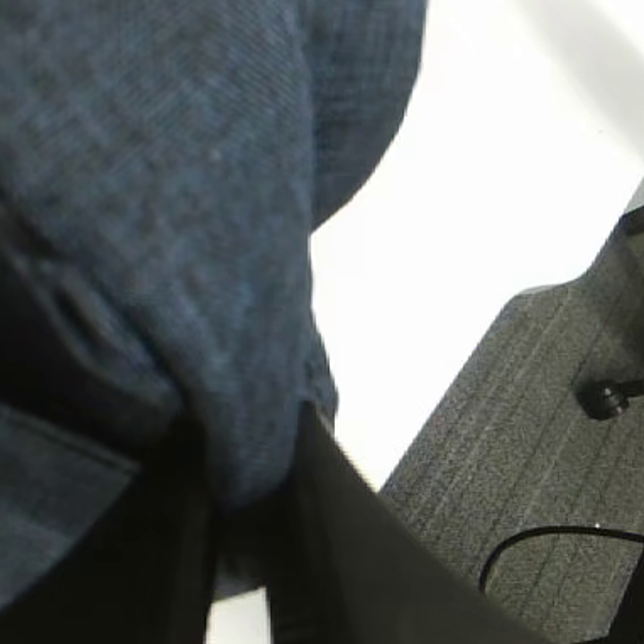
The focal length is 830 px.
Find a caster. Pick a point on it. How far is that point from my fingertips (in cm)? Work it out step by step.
Where the fingertips would meet: at (249, 470), depth ≈ 12.0 cm
Caster: at (604, 399), depth ≈ 140.7 cm
Ahead = object depth - fingertip depth = 140.7 - 12.0 = 128.7 cm
Right of the fingertips ≈ 62.5 cm
Down from the fingertips ≈ 25.9 cm
Total distance = sqrt(ahead^2 + right^2 + down^2) = sqrt(128.7^2 + 62.5^2 + 25.9^2) = 145.4 cm
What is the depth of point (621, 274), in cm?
157.2
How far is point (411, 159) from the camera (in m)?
0.385
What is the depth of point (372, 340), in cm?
33.7
